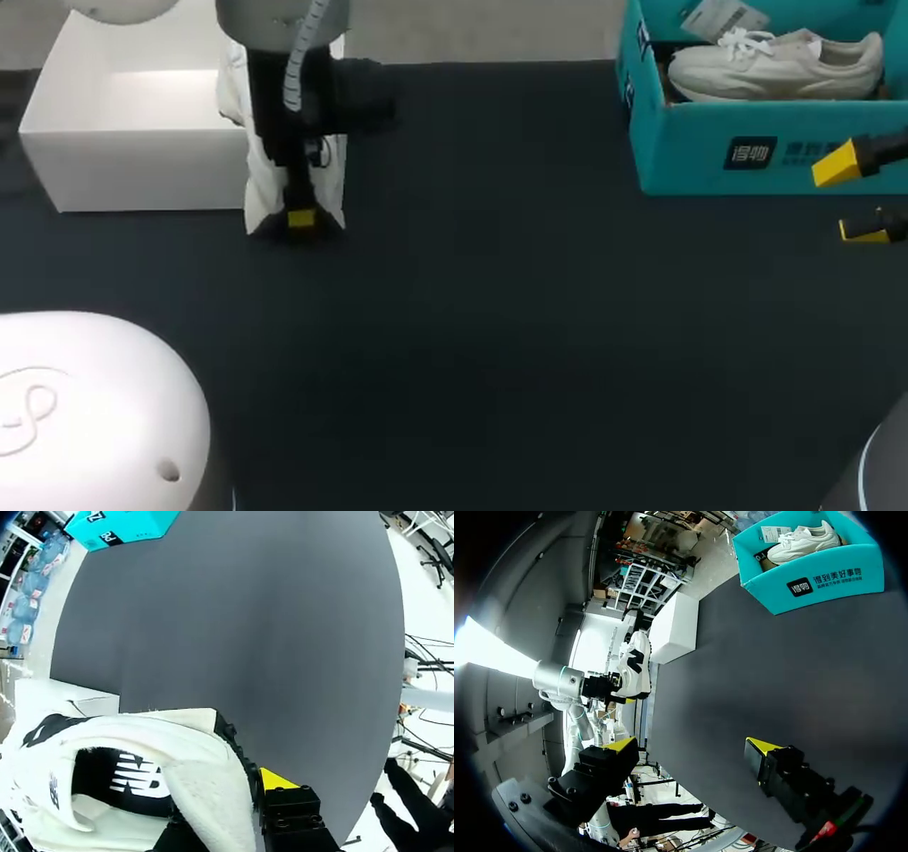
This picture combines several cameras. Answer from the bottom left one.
Going straight from the spot at pixel (311, 679) to the table at (258, 612) covers 17.1 centimeters.
Going straight from the spot at pixel (279, 725) to the spot at pixel (279, 762) covers 8.2 centimeters.
Going straight from the spot at pixel (149, 670) to the spot at pixel (322, 779) covers 44.7 centimeters.
Going straight from the spot at pixel (199, 615) to the spot at pixel (274, 761) covers 33.1 centimeters.
The picture puts the table at (258, 612) at a depth of 35.5 centimeters.
